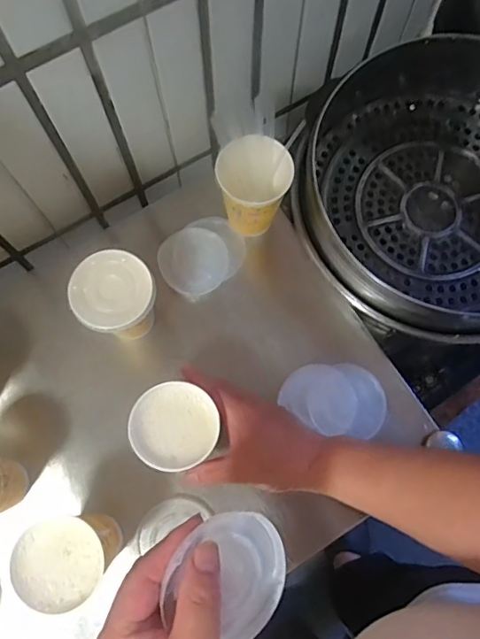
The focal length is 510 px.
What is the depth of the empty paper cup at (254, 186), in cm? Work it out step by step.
Endpoints: (254, 134), (254, 236)
Physical span ≈ 11.0 cm
Apparent span = 236 - 134 = 102 px
Depth = focal length * physical span / apparent span = 510 * 11.0 / 102 = 55.0 cm
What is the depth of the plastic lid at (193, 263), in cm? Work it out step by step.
Endpoints: (193, 227), (193, 300)
Physical span ≈ 8.3 cm
Apparent span = 300 - 227 = 73 px
Depth = focal length * physical span / apparent span = 510 * 8.3 / 73 = 58.0 cm
